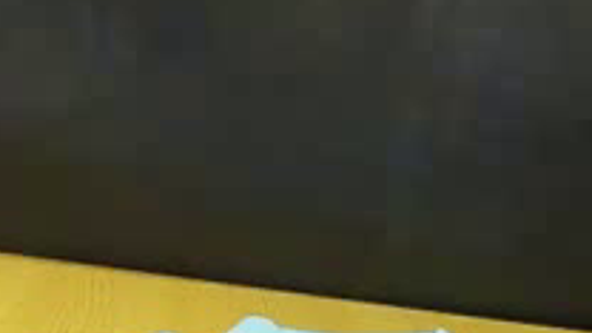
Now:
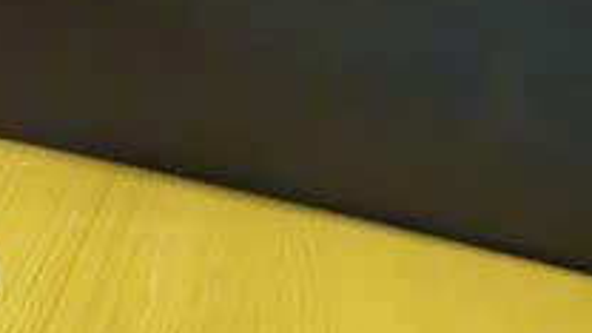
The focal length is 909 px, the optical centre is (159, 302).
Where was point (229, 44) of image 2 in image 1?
[36, 156]
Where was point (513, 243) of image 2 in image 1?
[250, 272]
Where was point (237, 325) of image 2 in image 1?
[41, 313]
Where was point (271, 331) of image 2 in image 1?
[63, 315]
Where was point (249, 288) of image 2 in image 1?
[52, 297]
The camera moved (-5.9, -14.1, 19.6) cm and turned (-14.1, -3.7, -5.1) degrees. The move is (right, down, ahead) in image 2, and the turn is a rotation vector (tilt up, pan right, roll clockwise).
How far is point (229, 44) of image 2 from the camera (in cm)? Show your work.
Match in image 1: (36, 156)
Lens distortion: too large to triangulate
Depth ≈ 38.2 cm
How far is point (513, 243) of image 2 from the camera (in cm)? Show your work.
Match in image 1: (250, 272)
Lens distortion: too large to triangulate
Depth ≈ 42.6 cm
